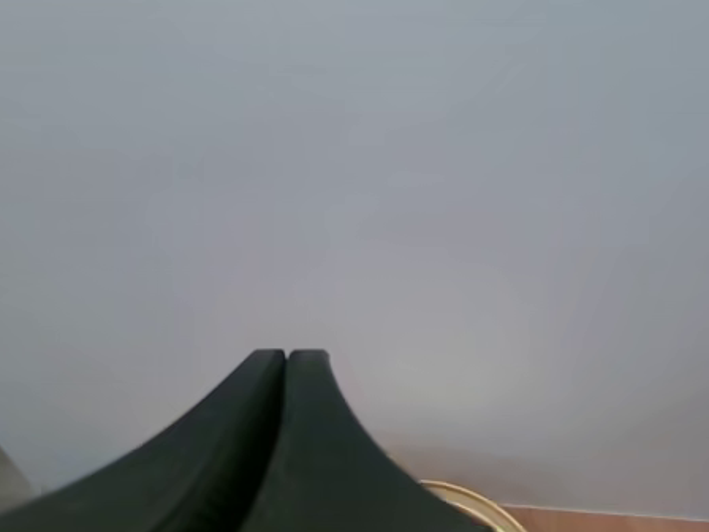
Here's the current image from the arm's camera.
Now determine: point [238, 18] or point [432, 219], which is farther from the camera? Point [432, 219]
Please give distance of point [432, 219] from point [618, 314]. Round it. 12 centimeters
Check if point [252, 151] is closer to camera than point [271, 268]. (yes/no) Yes
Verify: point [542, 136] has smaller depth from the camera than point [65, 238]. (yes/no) Yes
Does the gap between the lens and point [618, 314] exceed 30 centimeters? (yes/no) Yes
